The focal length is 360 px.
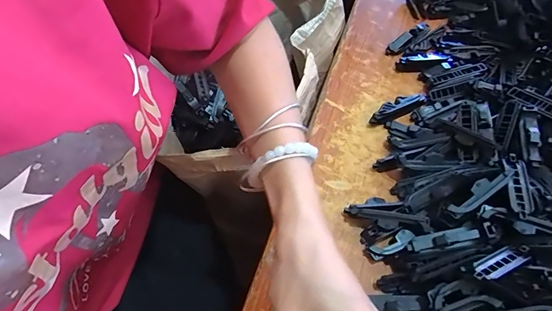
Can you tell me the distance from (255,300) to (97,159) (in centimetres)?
20.3

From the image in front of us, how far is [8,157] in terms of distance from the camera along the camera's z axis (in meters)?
0.148

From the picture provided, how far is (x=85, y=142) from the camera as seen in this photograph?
0.177 m

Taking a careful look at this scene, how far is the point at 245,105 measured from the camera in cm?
28.1

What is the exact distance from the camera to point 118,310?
15.09 inches

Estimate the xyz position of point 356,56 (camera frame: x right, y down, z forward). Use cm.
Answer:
(10.6, -13.0, 47.3)

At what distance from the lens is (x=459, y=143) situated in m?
0.398

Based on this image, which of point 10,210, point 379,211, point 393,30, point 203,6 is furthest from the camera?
point 393,30

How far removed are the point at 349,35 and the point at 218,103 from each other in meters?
0.231

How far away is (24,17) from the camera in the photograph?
0.482ft

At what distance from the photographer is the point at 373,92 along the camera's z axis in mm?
453

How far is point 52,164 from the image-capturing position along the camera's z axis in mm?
166

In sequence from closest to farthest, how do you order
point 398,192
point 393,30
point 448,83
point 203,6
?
point 203,6 < point 398,192 < point 448,83 < point 393,30

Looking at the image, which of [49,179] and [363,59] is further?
[363,59]

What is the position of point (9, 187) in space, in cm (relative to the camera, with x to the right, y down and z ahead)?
(-11.5, 1.4, 15.6)

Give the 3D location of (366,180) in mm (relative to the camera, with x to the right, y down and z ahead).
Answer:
(100, 28, 400)

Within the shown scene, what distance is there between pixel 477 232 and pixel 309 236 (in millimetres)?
200

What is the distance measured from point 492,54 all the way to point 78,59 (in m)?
0.501

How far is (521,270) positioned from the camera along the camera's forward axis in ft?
1.014

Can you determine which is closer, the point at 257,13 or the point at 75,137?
the point at 75,137

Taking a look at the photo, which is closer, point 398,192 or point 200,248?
point 398,192

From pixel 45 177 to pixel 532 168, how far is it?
414mm

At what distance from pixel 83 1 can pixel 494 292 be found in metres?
0.369
